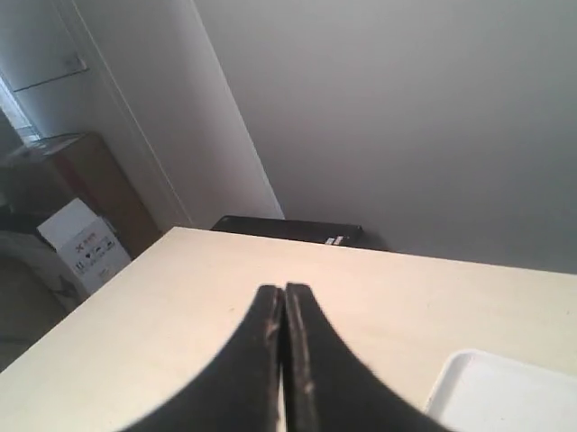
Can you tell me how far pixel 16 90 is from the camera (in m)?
1.937

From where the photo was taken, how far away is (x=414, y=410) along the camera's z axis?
66 mm

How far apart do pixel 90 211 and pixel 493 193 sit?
5.166 ft

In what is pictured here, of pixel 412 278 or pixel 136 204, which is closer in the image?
pixel 412 278

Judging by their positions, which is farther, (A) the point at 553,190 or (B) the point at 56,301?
(B) the point at 56,301

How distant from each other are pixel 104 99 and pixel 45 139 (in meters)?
0.651

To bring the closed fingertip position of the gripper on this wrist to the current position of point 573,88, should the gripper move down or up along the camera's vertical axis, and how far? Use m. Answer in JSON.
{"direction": "up", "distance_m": 0.194}

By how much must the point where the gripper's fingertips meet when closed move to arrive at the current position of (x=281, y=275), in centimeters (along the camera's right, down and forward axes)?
(-0.9, 10.7, 66.3)

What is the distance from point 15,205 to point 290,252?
1827 mm

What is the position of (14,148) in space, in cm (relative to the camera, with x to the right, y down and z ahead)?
(-126.2, -22.5, 207.9)

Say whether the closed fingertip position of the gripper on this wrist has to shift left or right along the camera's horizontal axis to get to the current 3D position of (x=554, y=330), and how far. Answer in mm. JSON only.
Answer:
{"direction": "right", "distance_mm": 302}

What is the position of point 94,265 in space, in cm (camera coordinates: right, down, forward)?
(-81.0, 28.5, 187.6)

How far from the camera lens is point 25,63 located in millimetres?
1761

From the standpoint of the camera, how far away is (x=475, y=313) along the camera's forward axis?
1.853 feet

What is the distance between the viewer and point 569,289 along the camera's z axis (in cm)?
54.2

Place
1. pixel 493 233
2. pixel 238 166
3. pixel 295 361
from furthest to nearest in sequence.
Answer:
pixel 238 166 → pixel 493 233 → pixel 295 361

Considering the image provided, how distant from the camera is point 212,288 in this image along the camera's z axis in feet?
2.725

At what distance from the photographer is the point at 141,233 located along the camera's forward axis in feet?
6.787

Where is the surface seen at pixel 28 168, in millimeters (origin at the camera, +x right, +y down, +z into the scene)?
(-1059, -117, 1835)

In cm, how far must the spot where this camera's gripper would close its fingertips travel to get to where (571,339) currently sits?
49.9

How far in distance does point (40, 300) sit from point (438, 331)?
6.608 ft

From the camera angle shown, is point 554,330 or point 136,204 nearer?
point 554,330

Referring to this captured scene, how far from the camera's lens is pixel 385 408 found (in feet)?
0.217

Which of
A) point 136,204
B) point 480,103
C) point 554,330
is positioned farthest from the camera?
point 136,204

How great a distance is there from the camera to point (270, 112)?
109.6 cm

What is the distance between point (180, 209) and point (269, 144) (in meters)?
0.720

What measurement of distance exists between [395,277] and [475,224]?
1.116 ft
